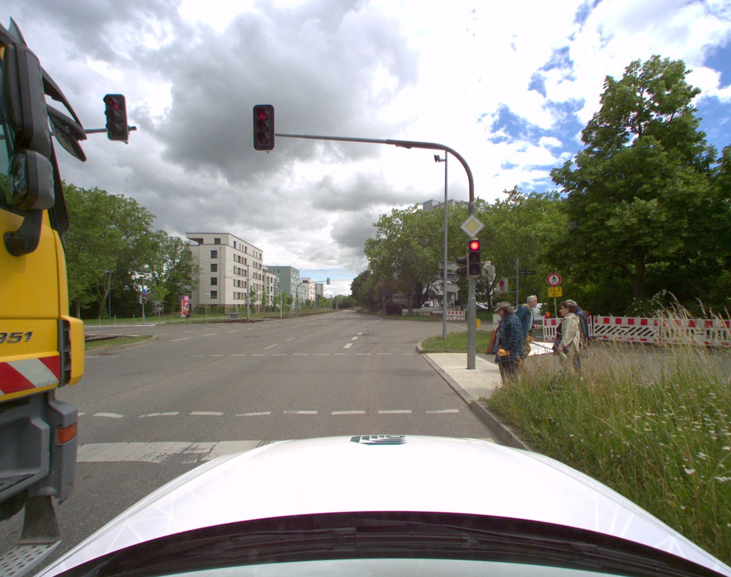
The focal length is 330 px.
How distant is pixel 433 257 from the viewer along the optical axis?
156ft

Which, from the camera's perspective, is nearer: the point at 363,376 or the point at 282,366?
the point at 363,376

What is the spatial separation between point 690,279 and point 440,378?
15946 mm

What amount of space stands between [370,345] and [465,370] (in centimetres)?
600

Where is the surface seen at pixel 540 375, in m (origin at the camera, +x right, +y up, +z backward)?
(2.23, -1.10, -4.15)

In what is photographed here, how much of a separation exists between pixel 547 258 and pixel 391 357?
421 inches

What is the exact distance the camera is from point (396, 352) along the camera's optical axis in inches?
448

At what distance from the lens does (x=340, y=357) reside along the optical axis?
33.7 feet

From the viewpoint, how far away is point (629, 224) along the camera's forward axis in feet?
39.6

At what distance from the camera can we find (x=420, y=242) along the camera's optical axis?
46.0 metres

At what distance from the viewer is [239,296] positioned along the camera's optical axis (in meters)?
80.7

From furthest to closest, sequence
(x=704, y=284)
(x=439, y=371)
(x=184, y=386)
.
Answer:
(x=704, y=284)
(x=439, y=371)
(x=184, y=386)

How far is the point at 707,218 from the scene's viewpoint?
40.2ft

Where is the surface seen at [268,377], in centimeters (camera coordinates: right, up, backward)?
(-219, -199, -748)

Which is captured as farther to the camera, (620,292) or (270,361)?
(620,292)

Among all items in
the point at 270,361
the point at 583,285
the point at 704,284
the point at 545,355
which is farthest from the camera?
the point at 583,285

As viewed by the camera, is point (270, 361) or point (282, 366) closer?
point (282, 366)

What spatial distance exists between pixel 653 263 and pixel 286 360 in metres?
19.8

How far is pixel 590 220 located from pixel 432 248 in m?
29.6

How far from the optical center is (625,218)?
12.3m

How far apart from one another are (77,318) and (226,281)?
7701cm

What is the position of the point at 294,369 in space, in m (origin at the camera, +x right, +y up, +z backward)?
(-1.80, -2.03, -8.36)

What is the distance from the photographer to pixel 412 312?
4626 centimetres
